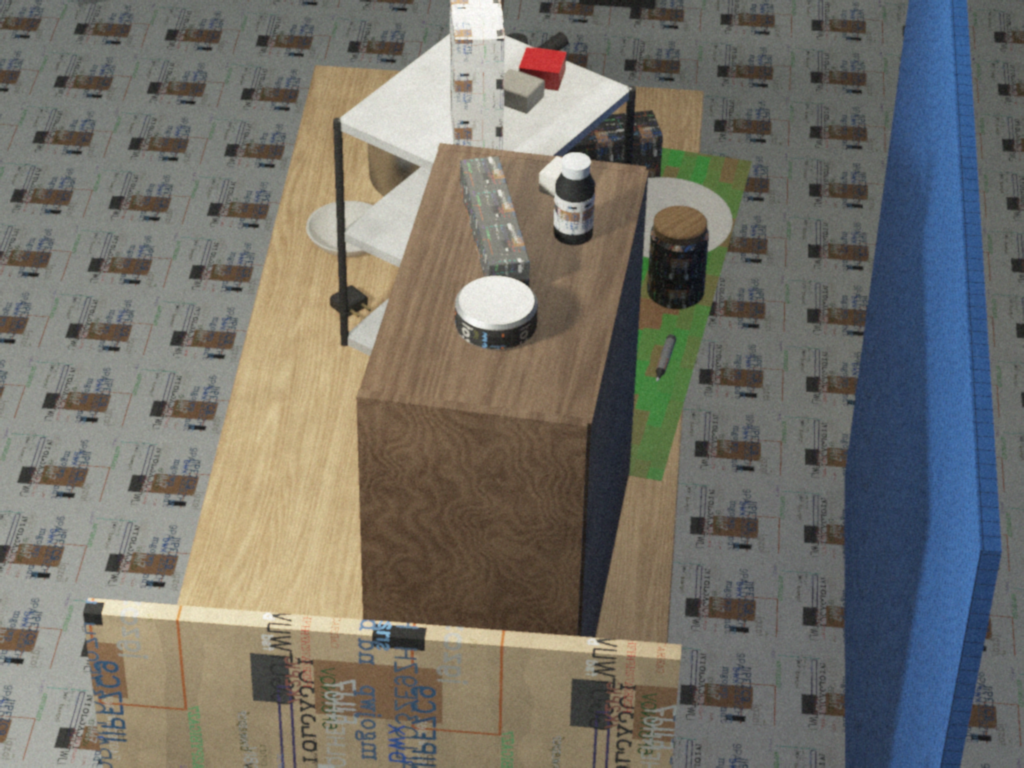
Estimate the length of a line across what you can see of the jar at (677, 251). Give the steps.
True size: about 13.6 cm
Edges: (674, 309), (681, 206)
Size in pixels = sqrt((681 - 674)^2 + (309 - 206)^2) = 103 px
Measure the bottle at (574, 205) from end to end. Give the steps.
True size: about 10.3 cm
Edges: (574, 153), (574, 245)
Size in pixels = 245 - 153 = 92 px
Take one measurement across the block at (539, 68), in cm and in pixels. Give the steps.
True size: about 5.5 cm
Edges: (519, 65), (564, 72)
Size in pixels = sqrt((564 - 519)^2 + (72 - 65)^2) = 46 px
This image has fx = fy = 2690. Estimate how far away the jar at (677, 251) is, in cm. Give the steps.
Distance from the camera = focal length * true size / size in pixels = 2690 * 13.6 / 103 = 355.2 cm
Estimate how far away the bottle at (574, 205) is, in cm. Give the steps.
Distance from the camera = focal length * true size / size in pixels = 2690 * 10.3 / 92 = 301.2 cm
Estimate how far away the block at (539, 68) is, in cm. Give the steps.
Distance from the camera = focal length * true size / size in pixels = 2690 * 5.5 / 46 = 321.6 cm
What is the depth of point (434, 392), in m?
2.717
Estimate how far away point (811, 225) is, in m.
4.899
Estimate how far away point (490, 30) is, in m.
3.088
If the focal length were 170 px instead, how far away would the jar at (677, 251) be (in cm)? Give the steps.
Distance from the camera = focal length * true size / size in pixels = 170 * 13.6 / 103 = 22.4 cm
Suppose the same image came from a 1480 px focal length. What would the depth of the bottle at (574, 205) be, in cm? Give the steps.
Distance from the camera = focal length * true size / size in pixels = 1480 * 10.3 / 92 = 165.7 cm
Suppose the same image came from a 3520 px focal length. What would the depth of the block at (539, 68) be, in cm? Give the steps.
Distance from the camera = focal length * true size / size in pixels = 3520 * 5.5 / 46 = 420.9 cm
